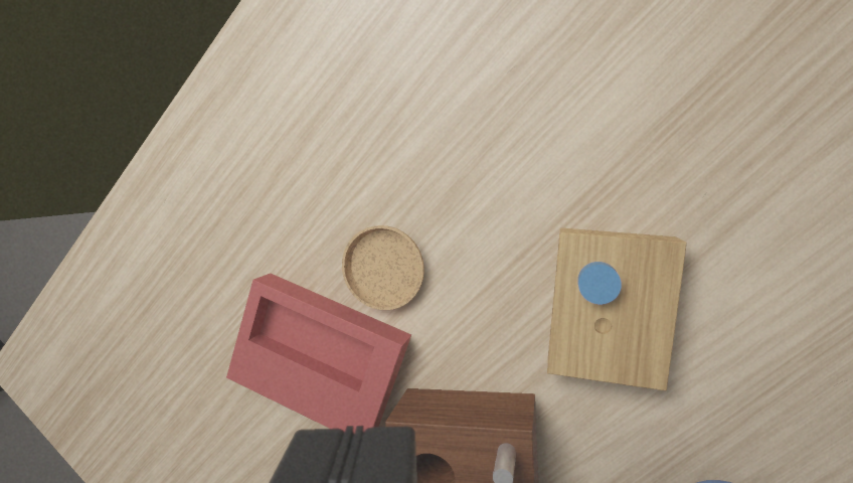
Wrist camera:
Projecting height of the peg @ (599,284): 1 cm
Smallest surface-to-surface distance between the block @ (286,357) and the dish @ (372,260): 1 cm
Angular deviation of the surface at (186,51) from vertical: 0°
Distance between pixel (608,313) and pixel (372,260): 16 cm
